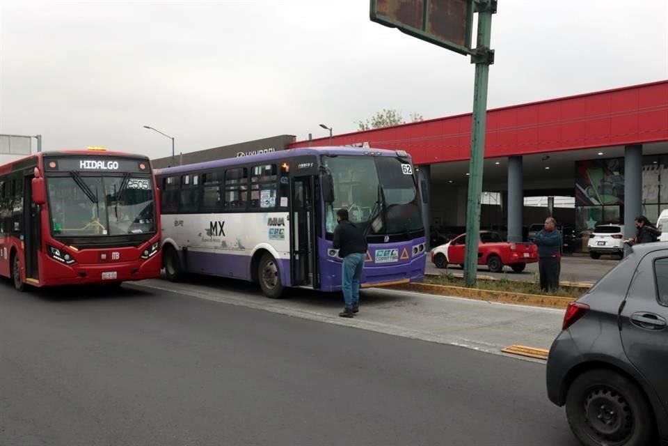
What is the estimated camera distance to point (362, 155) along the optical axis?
11.7m

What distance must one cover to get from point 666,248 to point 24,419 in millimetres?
5351

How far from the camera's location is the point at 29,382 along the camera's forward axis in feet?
20.5

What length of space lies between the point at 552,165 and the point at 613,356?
34.7m

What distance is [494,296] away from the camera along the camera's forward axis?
11.9 m

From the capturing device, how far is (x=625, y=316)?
4.10m

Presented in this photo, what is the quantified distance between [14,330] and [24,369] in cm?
268

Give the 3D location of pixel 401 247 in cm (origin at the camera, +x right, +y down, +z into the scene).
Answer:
(135, 48, 1178)

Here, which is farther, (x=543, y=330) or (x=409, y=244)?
(x=409, y=244)

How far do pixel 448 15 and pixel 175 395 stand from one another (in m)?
9.82

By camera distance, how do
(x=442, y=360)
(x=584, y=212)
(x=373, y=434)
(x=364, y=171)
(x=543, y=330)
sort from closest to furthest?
(x=373, y=434)
(x=442, y=360)
(x=543, y=330)
(x=364, y=171)
(x=584, y=212)

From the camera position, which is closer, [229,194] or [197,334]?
[197,334]

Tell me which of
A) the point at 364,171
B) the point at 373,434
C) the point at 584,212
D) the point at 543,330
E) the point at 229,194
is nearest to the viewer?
the point at 373,434

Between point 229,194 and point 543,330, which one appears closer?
point 543,330

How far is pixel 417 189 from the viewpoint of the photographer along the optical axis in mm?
12250

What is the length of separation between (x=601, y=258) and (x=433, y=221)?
2102 cm

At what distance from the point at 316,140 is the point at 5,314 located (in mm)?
31917

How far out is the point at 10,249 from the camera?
1427cm

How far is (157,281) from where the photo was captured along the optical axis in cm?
1659

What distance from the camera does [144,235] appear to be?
12.7 metres

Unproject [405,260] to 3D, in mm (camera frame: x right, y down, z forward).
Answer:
(1425, 744, 11867)

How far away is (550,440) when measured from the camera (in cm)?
459

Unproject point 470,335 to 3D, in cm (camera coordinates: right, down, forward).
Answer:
(197, 163, 862)
